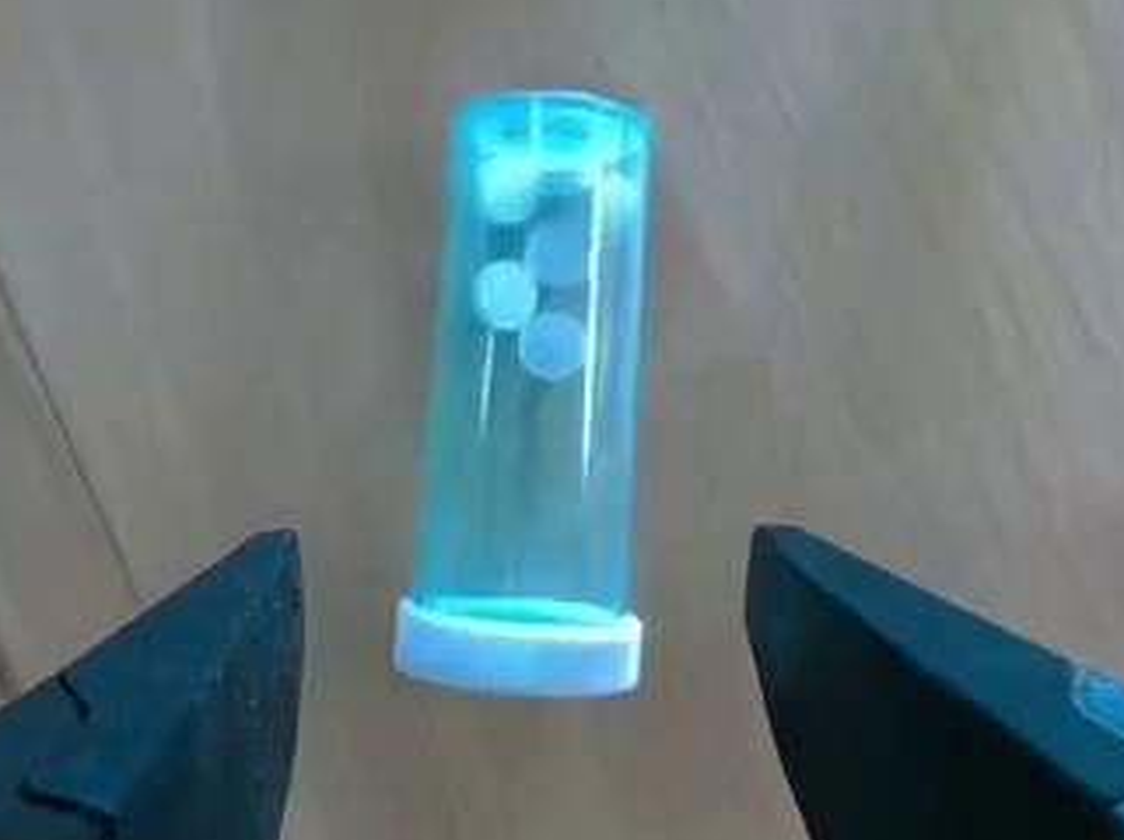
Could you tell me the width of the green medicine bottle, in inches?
1.0 inches
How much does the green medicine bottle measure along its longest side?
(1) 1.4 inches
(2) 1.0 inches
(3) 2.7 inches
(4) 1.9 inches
3
